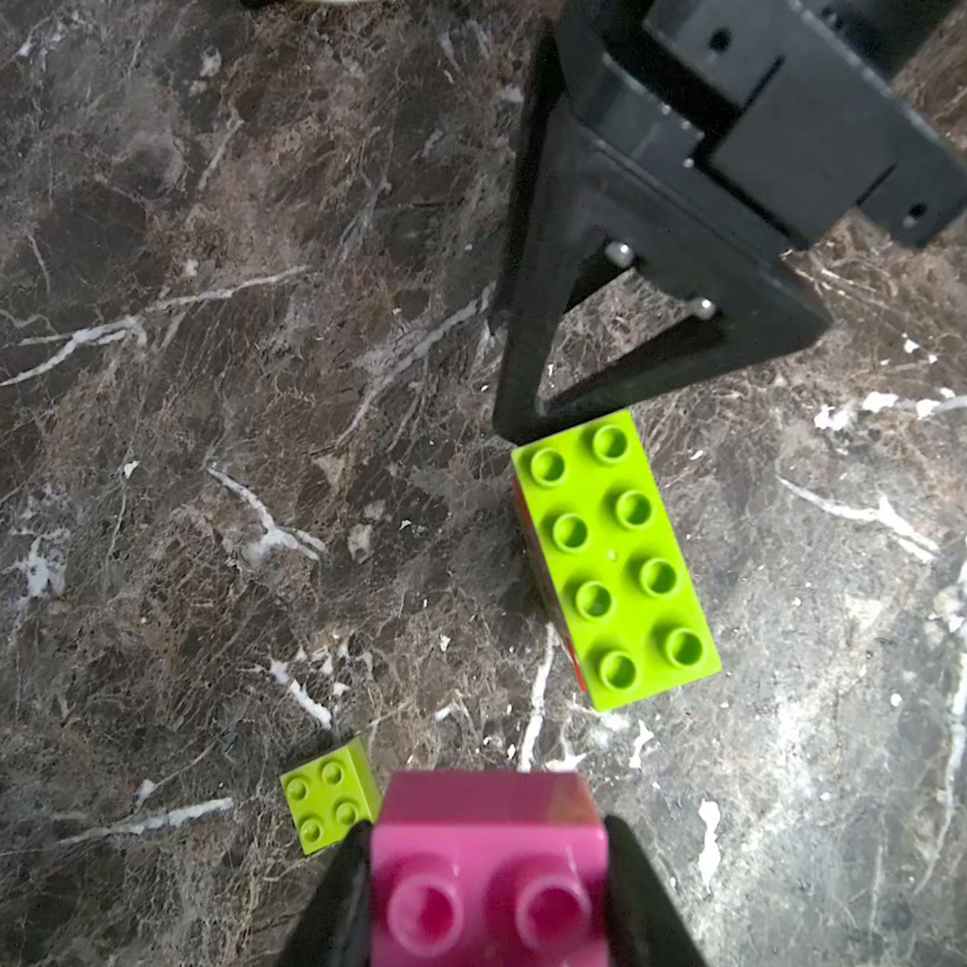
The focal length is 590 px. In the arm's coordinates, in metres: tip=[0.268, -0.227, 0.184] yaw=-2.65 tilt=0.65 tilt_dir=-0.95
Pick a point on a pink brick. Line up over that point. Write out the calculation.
Pink brick: at (487, 842)
Going straight down, the gripper lands at: (476, 844)
Gap right in the image ≈ 0.003 m
Gap up in the image ≈ 0.005 m
Image right, in the arm's axes = (cos(yaw), sin(yaw)) = (cos(-2.65), sin(-2.65)) = (-0.882, -0.472)
Image up, in the arm's axes = (-sin(yaw), cos(yaw)) = (0.472, -0.882)
Move = gap right · image right + gap up · image up = 0.003 · (-0.882, -0.472) + 0.005 · (0.472, -0.882) = (0.000, -0.006) m
Goal = tip + move = (0.268, -0.227) + (0.000, -0.006) = (0.268, -0.233) m
Distance to move = √(0.000² + (-0.006)²) = 0.006 m
Lined up already (within 0.02 m)? 0.006 < 0.02, so yes
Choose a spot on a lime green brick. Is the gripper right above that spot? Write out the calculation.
Lime green brick: at (622, 589)
Going straight down, the gripper lands at: (476, 844)
Gap right in the image ≈ 0.031 m
Gap up in the image ≈ 0.040 m
Image right, in the arm's axes = (cos(yaw), sin(yaw)) = (cos(-2.65), sin(-2.65)) = (-0.882, -0.472)
Image up, in the arm's axes = (-sin(yaw), cos(yaw)) = (0.472, -0.882)
Move = gap right · image right + gap up · image up = 0.031 · (-0.882, -0.472) + 0.040 · (0.472, -0.882) = (-0.008, -0.050) m
Goal = tip + move = (0.268, -0.227) + (-0.008, -0.050) = (0.260, -0.277) m
Distance to move = √((-0.008)² + (-0.050)²) = 0.051 m
Lined up (within 0.02 m)? 0.051 ≥ 0.02, so no
